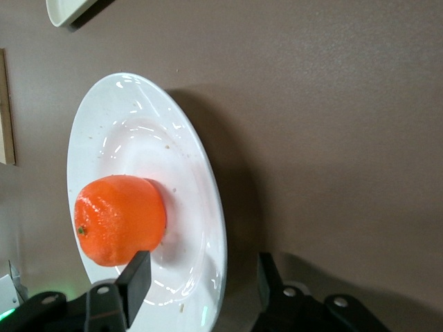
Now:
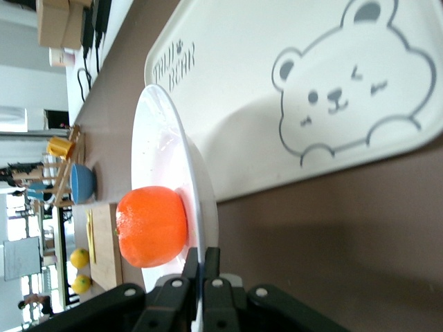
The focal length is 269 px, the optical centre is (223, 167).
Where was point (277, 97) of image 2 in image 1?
out of view
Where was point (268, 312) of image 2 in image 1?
on the gripper
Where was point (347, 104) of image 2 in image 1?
out of view
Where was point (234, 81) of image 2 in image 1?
out of view
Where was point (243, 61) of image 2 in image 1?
out of view
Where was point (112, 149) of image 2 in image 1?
out of view
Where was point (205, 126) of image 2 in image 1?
out of view
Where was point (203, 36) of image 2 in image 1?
out of view
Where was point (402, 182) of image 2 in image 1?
out of view
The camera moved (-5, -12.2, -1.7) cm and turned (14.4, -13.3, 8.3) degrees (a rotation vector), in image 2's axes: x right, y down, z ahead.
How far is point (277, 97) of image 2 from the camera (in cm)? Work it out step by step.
Same point in image 1: out of view, so can't triangulate
Depth ≈ 24.0 cm
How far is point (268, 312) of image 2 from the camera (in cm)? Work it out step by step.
Same point in image 1: it moves with the camera, so can't triangulate
Depth ≈ 10.0 cm
